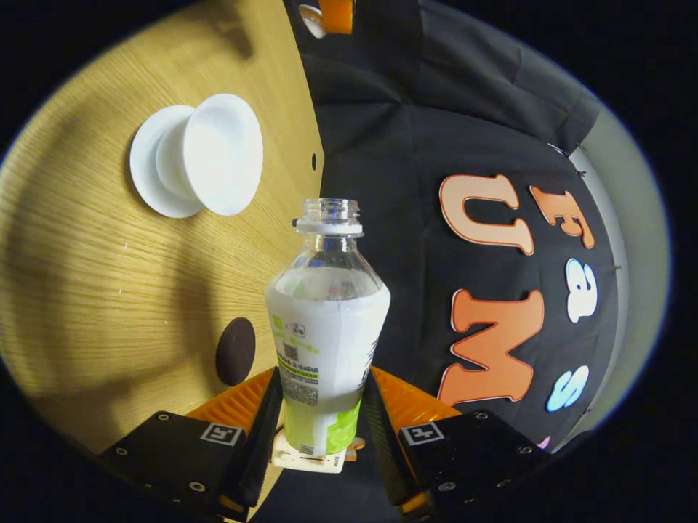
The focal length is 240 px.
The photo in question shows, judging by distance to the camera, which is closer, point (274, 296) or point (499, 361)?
point (274, 296)

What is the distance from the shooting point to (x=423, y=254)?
50.7 cm

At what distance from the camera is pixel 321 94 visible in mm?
560

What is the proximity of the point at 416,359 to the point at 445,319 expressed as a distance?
114 mm

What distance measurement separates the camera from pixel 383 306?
0.09 m

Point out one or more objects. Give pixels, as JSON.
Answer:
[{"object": "coaster", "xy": [235, 351]}, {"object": "water bottle", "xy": [326, 341]}, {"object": "teacup", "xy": [213, 154]}]

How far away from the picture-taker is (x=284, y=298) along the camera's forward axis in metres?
0.08

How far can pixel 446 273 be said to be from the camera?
0.48 m

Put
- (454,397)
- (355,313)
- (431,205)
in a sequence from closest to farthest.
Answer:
(355,313), (454,397), (431,205)

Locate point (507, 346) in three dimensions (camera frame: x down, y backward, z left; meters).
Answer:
(0.211, -0.403, -0.370)

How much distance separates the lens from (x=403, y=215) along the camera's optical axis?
1.794 ft

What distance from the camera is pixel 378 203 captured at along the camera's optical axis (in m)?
0.56

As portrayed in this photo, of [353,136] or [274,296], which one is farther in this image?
[353,136]

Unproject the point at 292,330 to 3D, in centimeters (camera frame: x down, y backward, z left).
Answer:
(3.0, -8.2, 2.1)

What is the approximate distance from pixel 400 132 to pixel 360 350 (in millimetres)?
689

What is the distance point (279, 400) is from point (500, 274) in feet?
1.76

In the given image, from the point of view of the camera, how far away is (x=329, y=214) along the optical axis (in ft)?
0.29

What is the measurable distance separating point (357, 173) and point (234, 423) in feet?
2.08
